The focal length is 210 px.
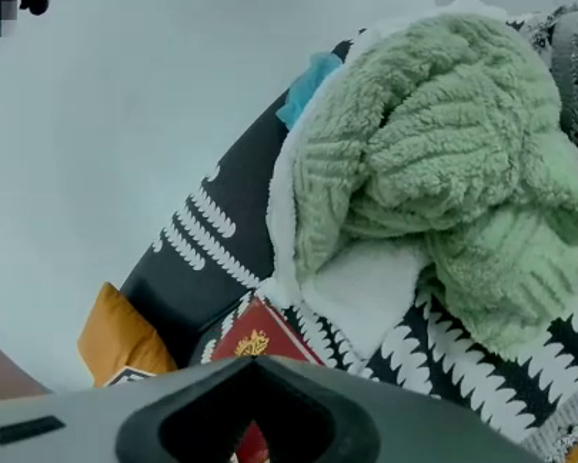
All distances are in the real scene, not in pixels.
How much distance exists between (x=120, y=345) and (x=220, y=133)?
603 millimetres

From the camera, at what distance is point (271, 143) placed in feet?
1.465

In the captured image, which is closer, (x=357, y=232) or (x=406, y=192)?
(x=406, y=192)

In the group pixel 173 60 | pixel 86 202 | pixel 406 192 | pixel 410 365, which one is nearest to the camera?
pixel 406 192

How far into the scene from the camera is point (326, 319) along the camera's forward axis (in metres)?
0.316

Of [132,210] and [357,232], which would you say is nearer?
[357,232]

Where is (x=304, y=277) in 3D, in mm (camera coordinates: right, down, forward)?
(24, 69, 316)

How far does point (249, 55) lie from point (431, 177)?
468 mm

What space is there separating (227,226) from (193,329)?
0.386 m

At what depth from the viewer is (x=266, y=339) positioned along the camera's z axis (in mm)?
315

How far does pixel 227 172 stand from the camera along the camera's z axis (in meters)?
0.464

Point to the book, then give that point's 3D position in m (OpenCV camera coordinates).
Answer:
(254,342), at (-0.054, 0.183, 0.326)

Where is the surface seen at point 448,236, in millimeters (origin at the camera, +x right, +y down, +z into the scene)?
(136, 3, 166)

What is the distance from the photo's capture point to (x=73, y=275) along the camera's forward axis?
523 millimetres

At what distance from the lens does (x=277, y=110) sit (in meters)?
0.420

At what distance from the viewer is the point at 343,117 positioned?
0.160 meters

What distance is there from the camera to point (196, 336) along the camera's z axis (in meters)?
0.567

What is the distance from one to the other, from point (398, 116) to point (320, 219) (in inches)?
4.60
